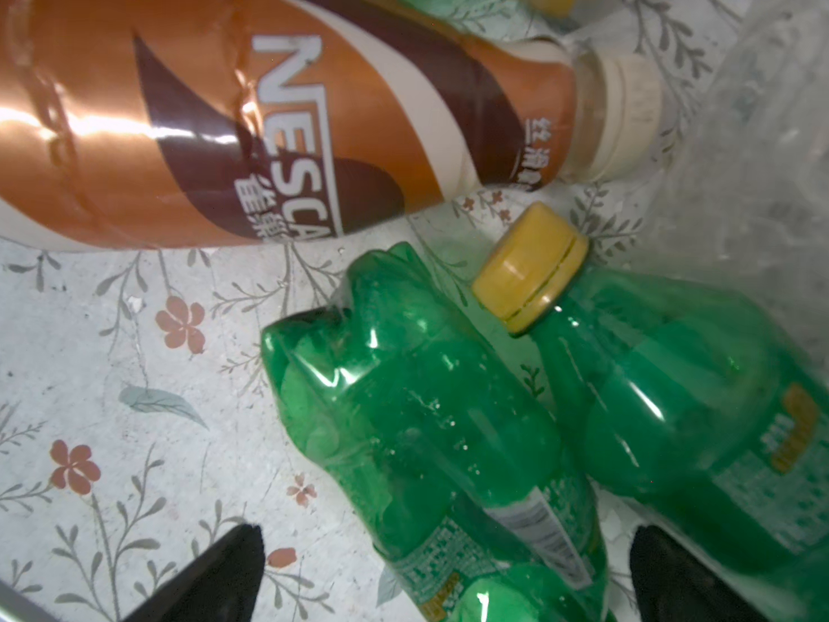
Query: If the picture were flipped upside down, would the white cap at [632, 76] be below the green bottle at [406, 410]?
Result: Yes
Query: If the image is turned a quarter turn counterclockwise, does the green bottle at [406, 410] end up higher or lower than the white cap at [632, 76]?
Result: Lower
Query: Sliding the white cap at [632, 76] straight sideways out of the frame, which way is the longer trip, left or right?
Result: Left
